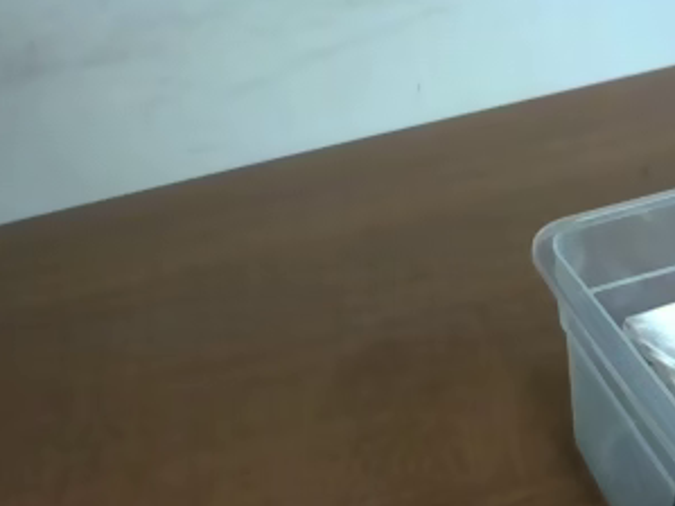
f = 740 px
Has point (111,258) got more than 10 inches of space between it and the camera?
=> Yes.
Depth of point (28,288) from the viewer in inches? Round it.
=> Point (28,288) appears at a camera distance of 21 inches.
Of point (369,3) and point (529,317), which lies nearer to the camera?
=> In the comparison between point (369,3) and point (529,317), the closer to the camera is point (529,317).
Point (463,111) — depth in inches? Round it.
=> Point (463,111) is at a depth of 26 inches.
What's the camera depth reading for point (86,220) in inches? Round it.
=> Point (86,220) lies at roughly 24 inches from the camera.
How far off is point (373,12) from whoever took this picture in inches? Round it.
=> The camera is separated from point (373,12) by 24 inches.
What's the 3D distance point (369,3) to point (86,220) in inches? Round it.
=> In the real scene, point (369,3) and point (86,220) are separated by 12 inches, point to point.
